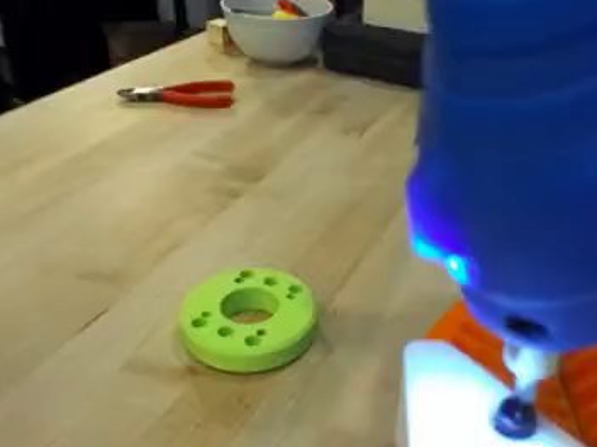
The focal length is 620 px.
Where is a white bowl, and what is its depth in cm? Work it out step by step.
Position in the image: (277, 22)
Opposite edges: (228, 27), (323, 27)
Size in pixels = 323 - 228 = 95 px
Actual size ≈ 12.4 cm
Distance from the camera = focal length × actual size / size in pixels = 620 × 12.4 / 95 = 80.9 cm
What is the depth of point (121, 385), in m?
0.370
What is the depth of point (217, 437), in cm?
34.3
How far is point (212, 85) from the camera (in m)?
0.749
